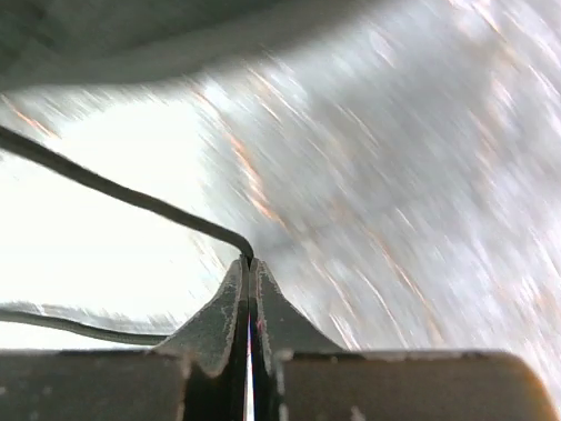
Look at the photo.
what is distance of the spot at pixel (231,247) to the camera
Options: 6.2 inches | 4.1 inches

6.2 inches

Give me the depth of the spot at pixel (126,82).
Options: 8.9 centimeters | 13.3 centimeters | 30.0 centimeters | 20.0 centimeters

13.3 centimeters

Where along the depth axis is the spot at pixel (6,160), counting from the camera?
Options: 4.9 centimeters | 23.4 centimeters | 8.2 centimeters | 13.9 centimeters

13.9 centimeters

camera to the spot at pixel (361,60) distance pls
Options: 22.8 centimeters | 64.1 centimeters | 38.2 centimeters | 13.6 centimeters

13.6 centimeters

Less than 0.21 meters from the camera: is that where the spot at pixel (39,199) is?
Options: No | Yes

Yes

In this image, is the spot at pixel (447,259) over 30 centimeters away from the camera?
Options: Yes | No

No

